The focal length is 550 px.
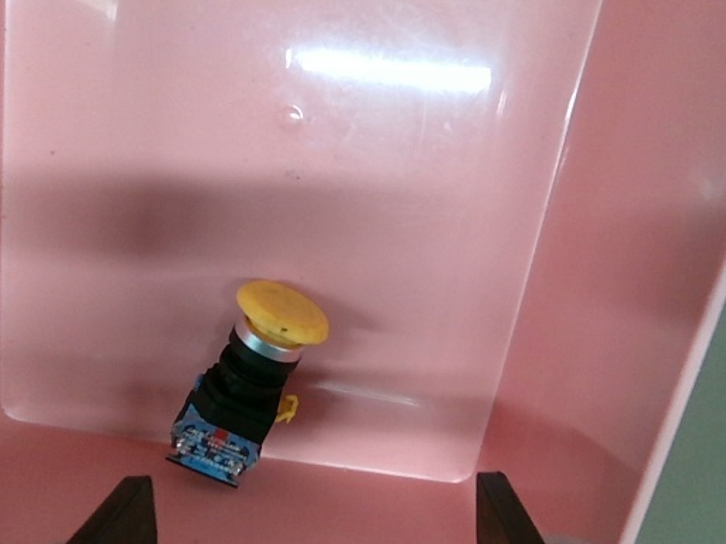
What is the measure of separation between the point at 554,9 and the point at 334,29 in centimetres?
8.4

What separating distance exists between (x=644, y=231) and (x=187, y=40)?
17.4cm

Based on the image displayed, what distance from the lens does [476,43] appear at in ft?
0.70

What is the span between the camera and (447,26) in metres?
0.21

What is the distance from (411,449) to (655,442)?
13.5cm

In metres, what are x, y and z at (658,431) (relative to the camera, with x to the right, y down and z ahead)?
(0.074, 0.040, 0.136)

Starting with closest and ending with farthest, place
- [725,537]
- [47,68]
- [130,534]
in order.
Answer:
[130,534] < [47,68] < [725,537]

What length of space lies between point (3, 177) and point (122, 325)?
0.07 metres

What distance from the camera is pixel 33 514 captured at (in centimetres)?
19.8

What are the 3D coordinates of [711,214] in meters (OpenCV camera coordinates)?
(0.085, -0.014, 0.135)

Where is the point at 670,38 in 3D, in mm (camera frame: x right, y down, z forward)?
(90, -68, 164)

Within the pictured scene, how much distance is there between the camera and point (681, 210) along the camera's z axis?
145 millimetres

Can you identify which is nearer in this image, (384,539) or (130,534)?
(130,534)

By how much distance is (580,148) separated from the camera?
20.3 cm

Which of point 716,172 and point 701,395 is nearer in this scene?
point 716,172

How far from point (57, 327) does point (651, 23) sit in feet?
0.83

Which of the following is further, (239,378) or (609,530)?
(239,378)

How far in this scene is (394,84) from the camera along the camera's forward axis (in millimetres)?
216

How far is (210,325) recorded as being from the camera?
0.24m

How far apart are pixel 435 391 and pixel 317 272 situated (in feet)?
0.25

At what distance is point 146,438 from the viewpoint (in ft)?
0.81

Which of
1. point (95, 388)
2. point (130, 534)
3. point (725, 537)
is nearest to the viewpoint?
point (130, 534)

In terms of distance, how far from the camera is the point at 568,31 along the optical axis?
8.41 inches
